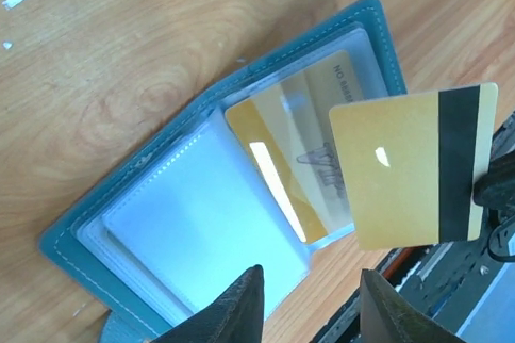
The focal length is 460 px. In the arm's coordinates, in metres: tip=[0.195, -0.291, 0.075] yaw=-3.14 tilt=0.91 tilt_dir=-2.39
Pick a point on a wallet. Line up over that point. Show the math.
Wallet: at (223, 201)
Spot straight below the gripper: (219, 232)
Error right in the picture ≈ 0.002 m
Error up in the picture ≈ 0.013 m
Picture right, in the arm's axes = (cos(yaw), sin(yaw)) = (cos(-3.14), sin(-3.14)) = (-1.000, -0.002)
Picture up, in the arm's axes = (-sin(yaw), cos(yaw)) = (0.002, -1.000)
Move = error right × picture right + error up × picture up = 0.002 × (-1.000, -0.002) + 0.013 × (0.002, -1.000) = (-0.002, -0.013) m
Target = tip + move = (0.195, -0.291) + (-0.002, -0.013) = (0.193, -0.304) m
Length of the move = √((-0.002)² + (-0.013)²) = 0.013 m
Lined up before the move (within 0.02 m)? 0.013 < 0.02, so yes
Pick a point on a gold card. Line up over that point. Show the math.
Gold card: at (278, 121)
Spot straight below the gripper: (219, 232)
Error right in the picture ≈ 0.026 m
Error up in the picture ≈ 0.043 m
Picture right, in the arm's axes = (cos(yaw), sin(yaw)) = (cos(-3.14), sin(-3.14)) = (-1.000, -0.002)
Picture up, in the arm's axes = (-sin(yaw), cos(yaw)) = (0.002, -1.000)
Move = error right × picture right + error up × picture up = 0.026 × (-1.000, -0.002) + 0.043 × (0.002, -1.000) = (-0.026, -0.043) m
Target = tip + move = (0.195, -0.291) + (-0.026, -0.043) = (0.169, -0.334) m
Length of the move = √((-0.026)² + (-0.043)²) = 0.050 m
Lined up before the move (within 0.02 m)? 0.050 ≥ 0.02, so no
